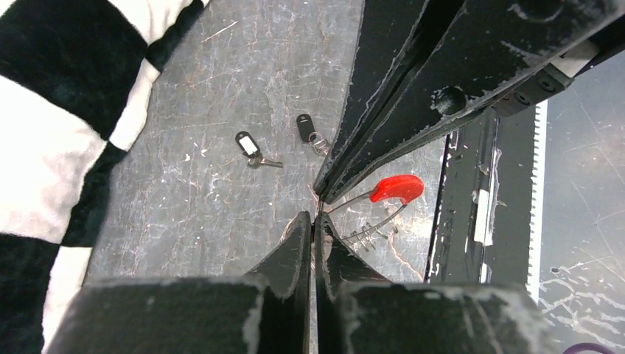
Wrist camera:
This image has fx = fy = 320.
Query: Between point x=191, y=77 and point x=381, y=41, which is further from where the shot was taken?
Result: point x=191, y=77
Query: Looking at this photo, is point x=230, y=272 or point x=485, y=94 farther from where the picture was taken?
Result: point x=230, y=272
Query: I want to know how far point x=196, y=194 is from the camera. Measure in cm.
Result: 43.6
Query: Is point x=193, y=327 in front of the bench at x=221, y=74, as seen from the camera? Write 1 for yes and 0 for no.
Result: 1
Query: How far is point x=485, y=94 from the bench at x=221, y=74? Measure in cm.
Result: 48.8
